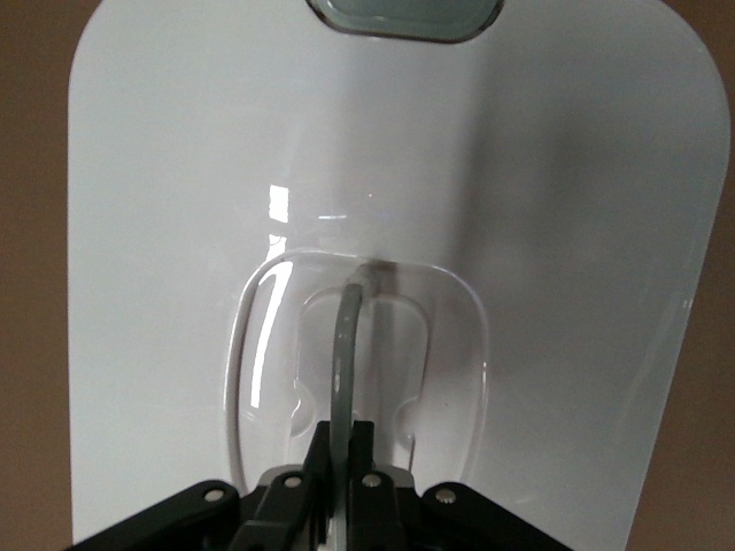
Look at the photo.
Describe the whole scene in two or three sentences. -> A glossy white panel with rounded corners lies against a brown background, with a clear, rounded piece on its surface. A black gripper with metal screws reaches in from the bottom edge, and a grey, tube-like strip stands up between its jaws. Part of a grey-green rounded shape shows at the top, and light reflects off the shiny surface.
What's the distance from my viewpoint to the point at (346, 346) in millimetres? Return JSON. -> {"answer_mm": 153}
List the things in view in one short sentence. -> In view are a glossy white panel, a clear rounded piece, a grey tube-like strip, a black gripper with screws, a grey-green rounded shape and a brown background.
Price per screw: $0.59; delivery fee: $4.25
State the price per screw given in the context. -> The price per screw is $0.59.
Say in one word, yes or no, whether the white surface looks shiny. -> Yes
